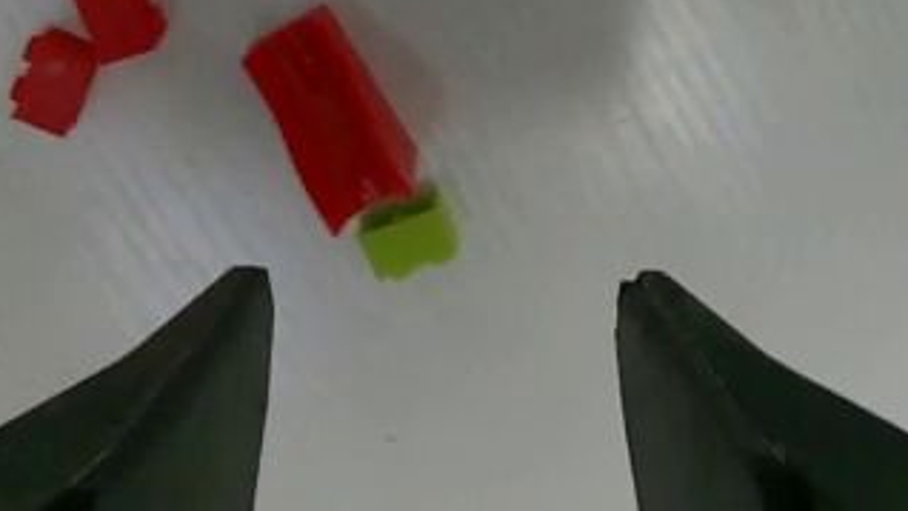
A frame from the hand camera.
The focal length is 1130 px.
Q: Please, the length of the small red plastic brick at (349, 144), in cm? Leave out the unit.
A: 3.3
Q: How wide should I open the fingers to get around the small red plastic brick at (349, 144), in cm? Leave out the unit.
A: 1.8
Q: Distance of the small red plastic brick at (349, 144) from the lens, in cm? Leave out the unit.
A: 19.0
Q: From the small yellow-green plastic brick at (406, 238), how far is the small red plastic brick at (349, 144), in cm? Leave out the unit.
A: 2.2
